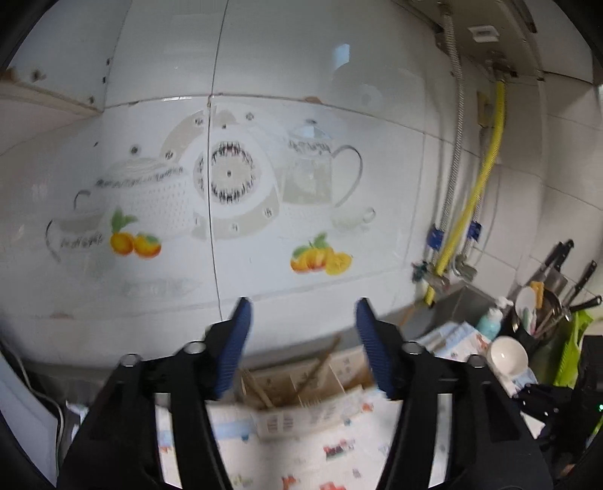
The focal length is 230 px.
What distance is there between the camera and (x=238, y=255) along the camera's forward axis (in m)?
0.27

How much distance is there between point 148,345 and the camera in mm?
255

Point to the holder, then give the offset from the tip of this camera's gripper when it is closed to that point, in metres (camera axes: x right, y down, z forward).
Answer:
(301, 381), offset (-0.003, 0.168, 0.171)

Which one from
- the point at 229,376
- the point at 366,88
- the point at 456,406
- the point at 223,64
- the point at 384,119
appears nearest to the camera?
the point at 456,406

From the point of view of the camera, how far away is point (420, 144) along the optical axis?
1.070ft

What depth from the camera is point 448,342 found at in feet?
1.52

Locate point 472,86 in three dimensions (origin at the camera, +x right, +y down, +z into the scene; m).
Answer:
(0.390, -0.365, 0.335)

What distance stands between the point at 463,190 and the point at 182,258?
21.49 inches

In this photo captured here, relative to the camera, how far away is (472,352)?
1.404 feet

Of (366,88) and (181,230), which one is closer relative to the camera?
(181,230)

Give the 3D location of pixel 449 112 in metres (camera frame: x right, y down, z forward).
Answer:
(0.280, -0.253, 0.329)

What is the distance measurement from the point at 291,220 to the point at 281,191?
0.04 meters

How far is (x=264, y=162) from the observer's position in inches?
9.50

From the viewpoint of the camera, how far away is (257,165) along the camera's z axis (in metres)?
0.24

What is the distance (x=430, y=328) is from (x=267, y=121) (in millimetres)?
618

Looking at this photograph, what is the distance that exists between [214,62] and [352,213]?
10.24 inches

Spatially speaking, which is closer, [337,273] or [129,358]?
[129,358]

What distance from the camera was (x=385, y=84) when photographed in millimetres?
261
